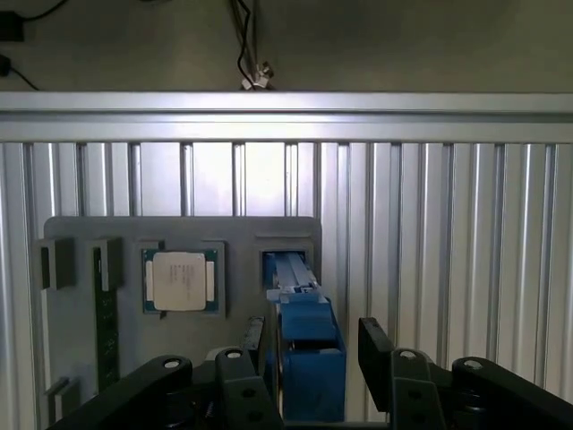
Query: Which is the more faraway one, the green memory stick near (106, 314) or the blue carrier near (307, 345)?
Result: green memory stick
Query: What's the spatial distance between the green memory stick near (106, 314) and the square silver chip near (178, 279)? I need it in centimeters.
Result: 5.8
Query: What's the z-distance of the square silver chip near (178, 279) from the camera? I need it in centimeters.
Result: 24.8
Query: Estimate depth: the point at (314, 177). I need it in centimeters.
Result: 26.7
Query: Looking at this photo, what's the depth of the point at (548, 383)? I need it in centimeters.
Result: 27.7
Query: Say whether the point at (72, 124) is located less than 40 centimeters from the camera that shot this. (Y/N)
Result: Y
